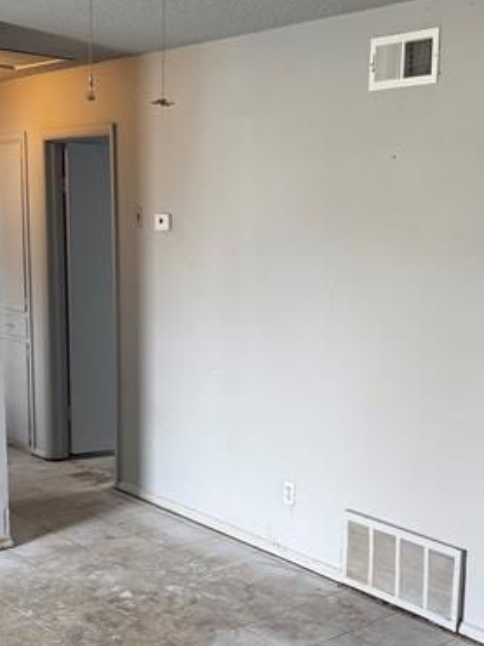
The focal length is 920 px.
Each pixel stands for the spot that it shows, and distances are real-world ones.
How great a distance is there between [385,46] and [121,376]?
8.29 feet

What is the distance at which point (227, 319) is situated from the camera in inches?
182

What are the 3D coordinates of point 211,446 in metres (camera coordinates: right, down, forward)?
(-0.16, 0.65, 4.77)

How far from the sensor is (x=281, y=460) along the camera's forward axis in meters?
4.35

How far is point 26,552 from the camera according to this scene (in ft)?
14.4

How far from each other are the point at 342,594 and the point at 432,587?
472 mm

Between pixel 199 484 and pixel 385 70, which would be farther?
pixel 199 484

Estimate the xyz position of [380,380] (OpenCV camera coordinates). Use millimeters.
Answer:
(581, 244, 3817)

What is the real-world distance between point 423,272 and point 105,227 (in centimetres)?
291

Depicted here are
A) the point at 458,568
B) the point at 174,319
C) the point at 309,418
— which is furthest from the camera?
the point at 174,319

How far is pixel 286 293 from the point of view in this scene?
427cm

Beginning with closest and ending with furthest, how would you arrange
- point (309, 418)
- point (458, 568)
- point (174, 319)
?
point (458, 568), point (309, 418), point (174, 319)

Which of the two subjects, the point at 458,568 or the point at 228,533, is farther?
the point at 228,533

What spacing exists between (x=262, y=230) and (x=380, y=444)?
3.93 ft

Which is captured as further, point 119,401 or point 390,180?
point 119,401

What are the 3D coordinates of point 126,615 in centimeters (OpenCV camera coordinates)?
(-47, 120, 367)

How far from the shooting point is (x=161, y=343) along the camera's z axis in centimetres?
506

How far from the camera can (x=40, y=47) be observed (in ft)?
16.2

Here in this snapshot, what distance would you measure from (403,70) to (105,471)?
3.25 metres

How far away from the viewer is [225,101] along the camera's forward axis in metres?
4.55

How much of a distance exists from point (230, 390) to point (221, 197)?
3.14 ft

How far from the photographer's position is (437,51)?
354cm

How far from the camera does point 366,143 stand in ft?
12.6
